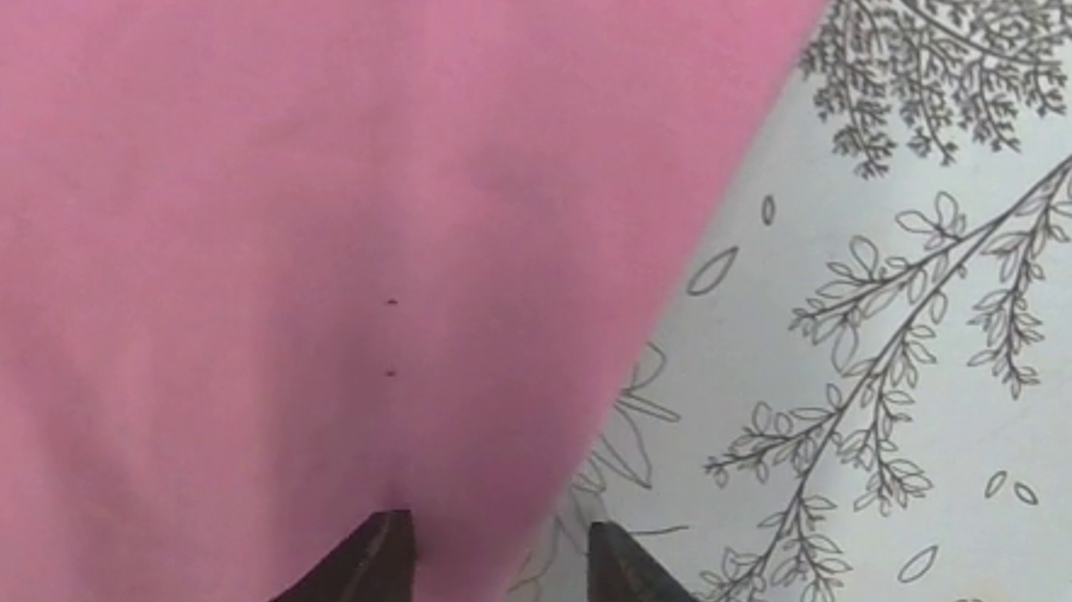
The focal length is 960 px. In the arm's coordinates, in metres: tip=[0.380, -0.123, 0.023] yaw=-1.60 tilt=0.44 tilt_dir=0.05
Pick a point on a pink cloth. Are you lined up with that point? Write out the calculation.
Pink cloth: pixel (229, 195)
Where the gripper would land: (497, 524)
Error right in the image ≈ -0.037 m
Error up in the image ≈ 0.053 m
Image right, in the arm's axes = (cos(yaw), sin(yaw)) = (cos(-1.60), sin(-1.60)) = (-0.029, -1.000)
Image up, in the arm's axes = (-sin(yaw), cos(yaw)) = (1.000, -0.029)
Move = error right × image right + error up × image up = -0.037 × (-0.029, -1.000) + 0.053 × (1.000, -0.029) = (0.054, 0.035) m
Target = tip + move = (0.380, -0.123) + (0.054, 0.035) = (0.434, -0.088) m
Length of the move = √(0.054² + 0.035²) = 0.064 m
Lined up (within 0.02 m)? 0.064 ≥ 0.02, so no
